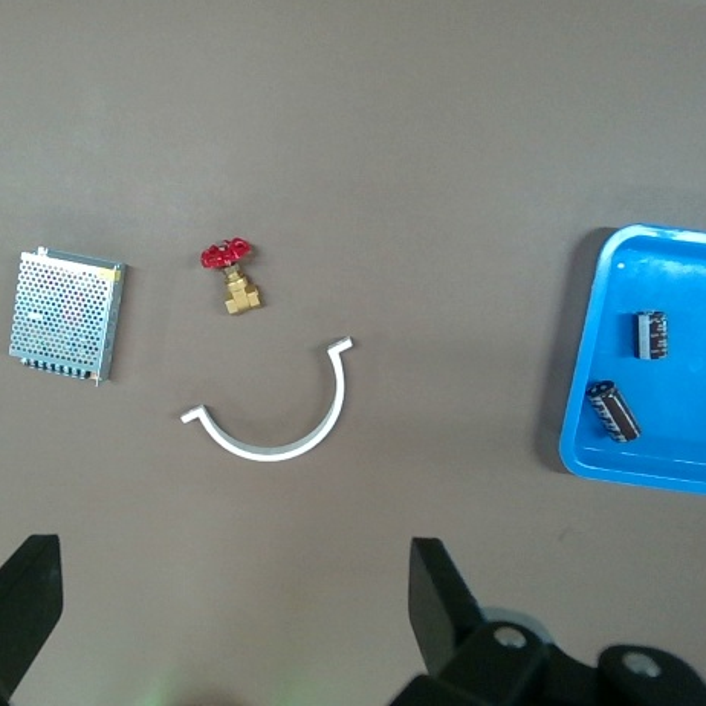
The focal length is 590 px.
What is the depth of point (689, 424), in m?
0.63
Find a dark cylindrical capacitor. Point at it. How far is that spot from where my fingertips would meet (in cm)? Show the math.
Where the fingertips would meet: at (235, 569), depth: about 16.4 cm
Dark cylindrical capacitor: at (605, 396), depth: about 60.5 cm
Ahead = object depth - fingertip depth = 60.5 - 16.4 = 44.1 cm
Right of the fingertips: about 35.3 cm
Down from the fingertips: about -1.0 cm
Distance = sqrt(ahead^2 + right^2 + down^2) = sqrt(44.1^2 + 35.3^2 + (-1.0)^2) = 56.5 cm
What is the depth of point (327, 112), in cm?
60.4
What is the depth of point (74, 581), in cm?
69.6
